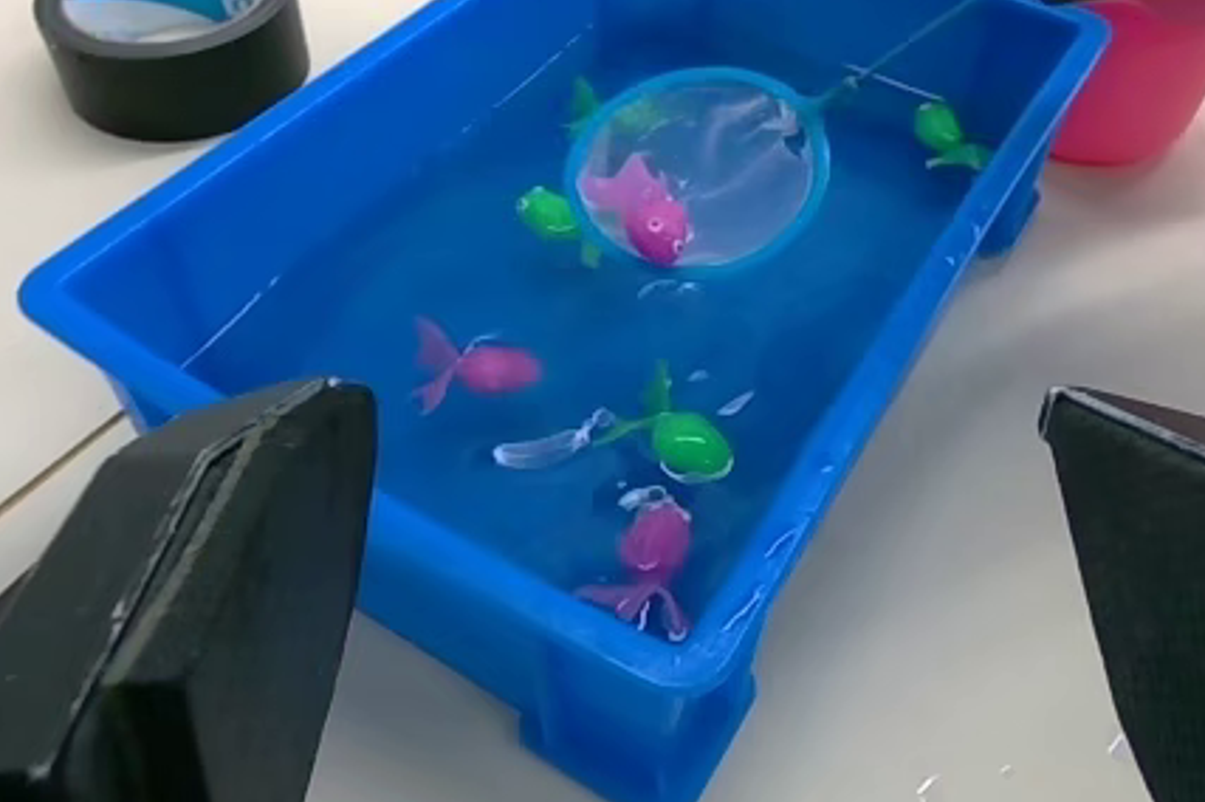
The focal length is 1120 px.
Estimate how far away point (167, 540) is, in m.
0.064
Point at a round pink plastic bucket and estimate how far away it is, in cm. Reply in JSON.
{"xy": [1181, 46], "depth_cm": 40.0}
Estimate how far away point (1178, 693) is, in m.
0.077
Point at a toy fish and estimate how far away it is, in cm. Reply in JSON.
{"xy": [498, 371], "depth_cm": 32.4}
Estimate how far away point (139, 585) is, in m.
0.061
